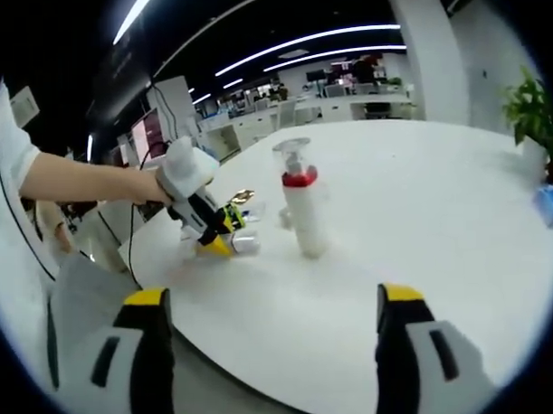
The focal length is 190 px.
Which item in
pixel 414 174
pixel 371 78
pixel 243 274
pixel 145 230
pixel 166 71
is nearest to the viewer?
pixel 243 274

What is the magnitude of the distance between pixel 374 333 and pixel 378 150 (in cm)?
54.4

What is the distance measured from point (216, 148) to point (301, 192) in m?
3.813

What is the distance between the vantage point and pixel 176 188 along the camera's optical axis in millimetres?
230

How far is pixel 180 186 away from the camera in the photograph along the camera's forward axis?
9.09 inches

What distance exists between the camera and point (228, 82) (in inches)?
179.60

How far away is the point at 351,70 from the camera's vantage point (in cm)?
352.0

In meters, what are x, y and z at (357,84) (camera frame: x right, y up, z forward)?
(1.658, 2.467, 2.992)

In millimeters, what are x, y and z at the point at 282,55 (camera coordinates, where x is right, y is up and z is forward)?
(207, 4448, 4268)

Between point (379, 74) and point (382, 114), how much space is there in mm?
2954

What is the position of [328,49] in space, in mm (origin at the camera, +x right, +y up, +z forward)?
(1530, 4593, 3953)

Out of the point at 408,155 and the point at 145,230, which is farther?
the point at 145,230

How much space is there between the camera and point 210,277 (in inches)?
11.40

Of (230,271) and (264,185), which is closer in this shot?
(230,271)

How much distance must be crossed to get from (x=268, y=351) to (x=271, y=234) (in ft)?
0.690

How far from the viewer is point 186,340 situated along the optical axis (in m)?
0.199

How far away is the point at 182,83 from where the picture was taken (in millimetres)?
3792

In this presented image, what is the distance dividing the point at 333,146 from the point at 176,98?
4885mm

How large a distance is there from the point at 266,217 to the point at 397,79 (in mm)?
5842

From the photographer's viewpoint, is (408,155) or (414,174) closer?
(414,174)

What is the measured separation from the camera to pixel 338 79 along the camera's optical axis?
3.897 metres

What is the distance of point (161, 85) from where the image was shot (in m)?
3.391

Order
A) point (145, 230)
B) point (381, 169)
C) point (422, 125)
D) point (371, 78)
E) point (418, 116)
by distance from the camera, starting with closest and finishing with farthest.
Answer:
point (381, 169) < point (145, 230) < point (422, 125) < point (418, 116) < point (371, 78)
